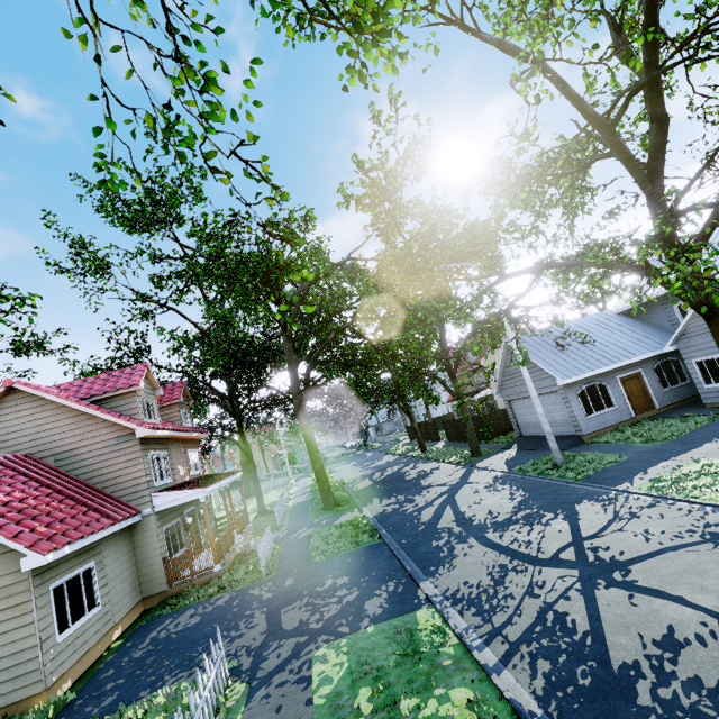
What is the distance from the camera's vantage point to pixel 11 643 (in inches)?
332

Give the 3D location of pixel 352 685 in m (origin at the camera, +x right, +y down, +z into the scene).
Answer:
(-0.13, 5.62, 6.19)

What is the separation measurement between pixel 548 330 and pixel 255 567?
20.1 metres

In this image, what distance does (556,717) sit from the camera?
4664 mm

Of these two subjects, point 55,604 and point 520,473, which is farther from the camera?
point 520,473

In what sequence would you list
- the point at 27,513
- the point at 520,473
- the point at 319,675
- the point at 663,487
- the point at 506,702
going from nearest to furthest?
the point at 506,702 → the point at 319,675 → the point at 27,513 → the point at 663,487 → the point at 520,473

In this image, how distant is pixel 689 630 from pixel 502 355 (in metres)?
18.4

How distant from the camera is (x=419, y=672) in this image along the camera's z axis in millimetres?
6098

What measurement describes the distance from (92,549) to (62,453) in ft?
15.4

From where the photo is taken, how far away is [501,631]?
655 centimetres

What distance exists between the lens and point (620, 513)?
9.67 metres

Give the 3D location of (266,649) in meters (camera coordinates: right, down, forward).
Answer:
(-2.08, 6.53, 8.08)

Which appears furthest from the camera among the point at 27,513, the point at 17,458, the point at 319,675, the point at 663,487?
the point at 17,458

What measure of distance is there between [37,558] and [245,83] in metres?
11.2

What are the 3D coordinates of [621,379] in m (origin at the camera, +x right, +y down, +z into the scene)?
(14.07, 1.05, 19.28)

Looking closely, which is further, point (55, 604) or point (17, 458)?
point (17, 458)

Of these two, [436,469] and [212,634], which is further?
[436,469]

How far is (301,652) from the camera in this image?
7582 mm

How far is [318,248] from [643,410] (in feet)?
66.4

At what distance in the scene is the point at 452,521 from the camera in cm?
1304

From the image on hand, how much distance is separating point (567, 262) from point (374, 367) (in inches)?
712

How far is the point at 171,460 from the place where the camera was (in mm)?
16922

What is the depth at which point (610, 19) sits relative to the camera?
8648mm
